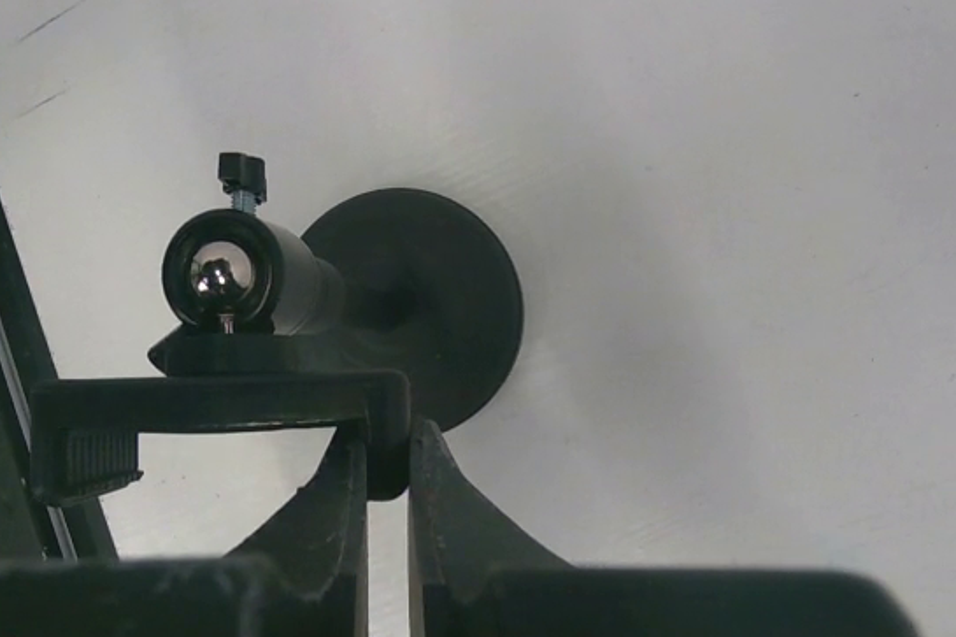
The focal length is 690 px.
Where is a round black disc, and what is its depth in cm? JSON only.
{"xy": [432, 272], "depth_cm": 30.2}
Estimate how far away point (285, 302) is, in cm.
14.8
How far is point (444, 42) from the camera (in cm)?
31.5
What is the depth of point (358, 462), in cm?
11.8
